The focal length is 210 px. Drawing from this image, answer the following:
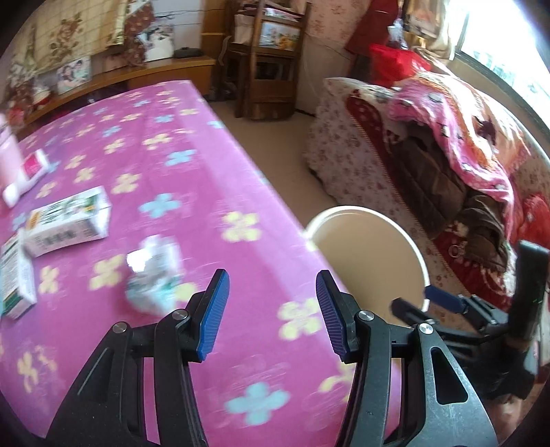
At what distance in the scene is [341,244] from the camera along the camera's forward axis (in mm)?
447

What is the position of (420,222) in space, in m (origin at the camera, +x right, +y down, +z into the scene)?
(0.413, -0.006, 0.488)

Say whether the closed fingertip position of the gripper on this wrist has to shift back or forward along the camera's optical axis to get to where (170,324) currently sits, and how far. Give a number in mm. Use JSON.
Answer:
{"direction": "back", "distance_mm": 61}

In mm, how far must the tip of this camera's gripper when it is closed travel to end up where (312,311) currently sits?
67

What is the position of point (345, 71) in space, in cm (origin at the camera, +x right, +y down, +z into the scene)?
(52.7, -110.7, 116.7)

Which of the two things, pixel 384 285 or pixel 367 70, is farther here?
pixel 367 70

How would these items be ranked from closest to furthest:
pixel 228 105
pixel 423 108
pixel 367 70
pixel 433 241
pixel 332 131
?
1. pixel 423 108
2. pixel 433 241
3. pixel 332 131
4. pixel 367 70
5. pixel 228 105

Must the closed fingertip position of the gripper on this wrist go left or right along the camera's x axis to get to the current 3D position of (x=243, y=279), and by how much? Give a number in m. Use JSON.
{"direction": "left", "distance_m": 0.025}

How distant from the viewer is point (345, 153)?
73.9 centimetres

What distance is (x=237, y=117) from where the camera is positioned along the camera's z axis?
1290 mm

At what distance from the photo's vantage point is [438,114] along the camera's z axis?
373 mm

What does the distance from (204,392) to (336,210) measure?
0.337 metres

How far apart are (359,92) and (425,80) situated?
24.1 centimetres

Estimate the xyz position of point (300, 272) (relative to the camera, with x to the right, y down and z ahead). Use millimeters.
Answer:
(26, 45, 193)

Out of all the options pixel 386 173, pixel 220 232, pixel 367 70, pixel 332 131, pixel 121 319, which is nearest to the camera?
pixel 121 319

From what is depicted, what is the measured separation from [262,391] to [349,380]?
2.88 inches

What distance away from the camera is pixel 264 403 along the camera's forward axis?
4.58 inches

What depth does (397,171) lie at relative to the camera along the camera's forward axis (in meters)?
0.520

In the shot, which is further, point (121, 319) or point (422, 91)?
point (422, 91)

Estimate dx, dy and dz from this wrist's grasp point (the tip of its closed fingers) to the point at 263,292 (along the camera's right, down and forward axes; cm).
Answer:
(-0.8, 2.3, 4.4)

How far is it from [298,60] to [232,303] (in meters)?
1.495

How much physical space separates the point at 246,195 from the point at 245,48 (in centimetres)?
126.0

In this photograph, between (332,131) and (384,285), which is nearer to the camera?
(384,285)

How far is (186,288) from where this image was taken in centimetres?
16.3

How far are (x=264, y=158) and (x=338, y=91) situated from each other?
1.671 feet

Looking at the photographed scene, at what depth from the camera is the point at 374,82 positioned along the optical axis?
0.723 metres

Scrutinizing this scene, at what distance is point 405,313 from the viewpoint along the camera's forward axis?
0.479 ft
